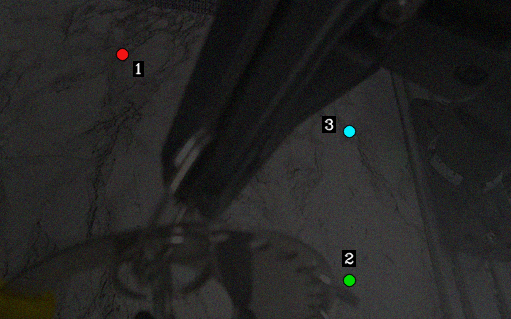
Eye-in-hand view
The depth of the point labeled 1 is 0.531 metres.
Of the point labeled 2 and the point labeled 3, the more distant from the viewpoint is the point labeled 3.
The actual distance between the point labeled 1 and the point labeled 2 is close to 0.390 metres.
